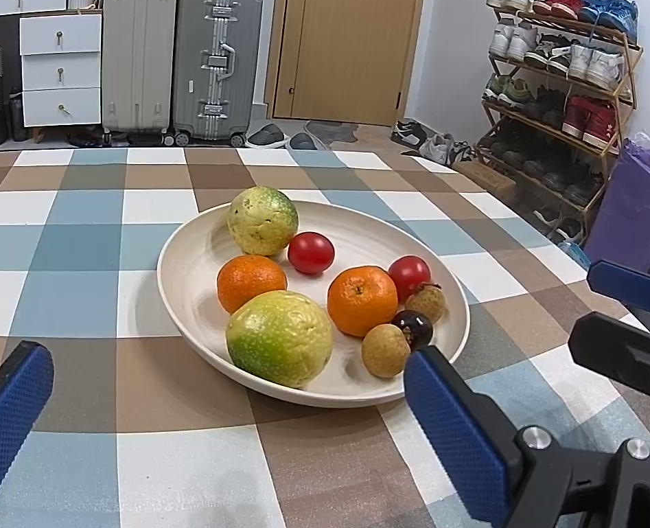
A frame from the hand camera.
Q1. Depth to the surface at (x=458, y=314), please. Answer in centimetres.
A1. It's roughly 26.2 centimetres from the lens.

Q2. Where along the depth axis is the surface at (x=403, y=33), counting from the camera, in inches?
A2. It's about 89.4 inches away.

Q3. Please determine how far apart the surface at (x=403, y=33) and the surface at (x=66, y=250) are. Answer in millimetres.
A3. Just about 2531 millimetres.

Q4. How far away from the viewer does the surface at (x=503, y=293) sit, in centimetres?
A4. 33.8 centimetres or so.

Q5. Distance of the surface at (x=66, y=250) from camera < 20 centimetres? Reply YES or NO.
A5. NO.

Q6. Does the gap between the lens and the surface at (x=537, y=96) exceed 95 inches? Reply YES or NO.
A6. NO.

